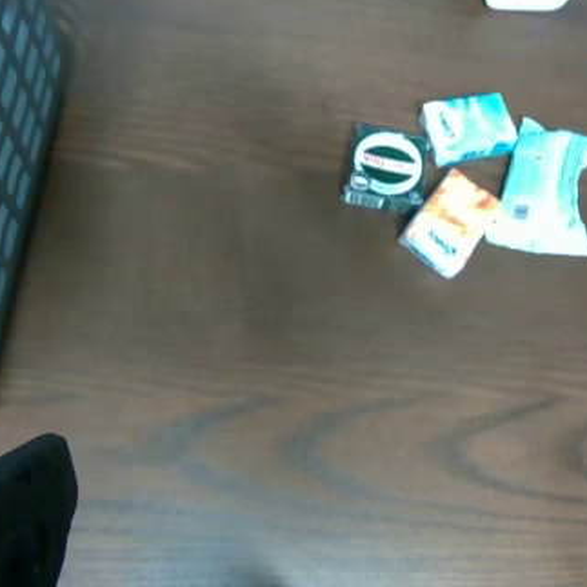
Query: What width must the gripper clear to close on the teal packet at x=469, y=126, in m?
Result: 0.073 m
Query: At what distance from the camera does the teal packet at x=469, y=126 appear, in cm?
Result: 49.5 cm
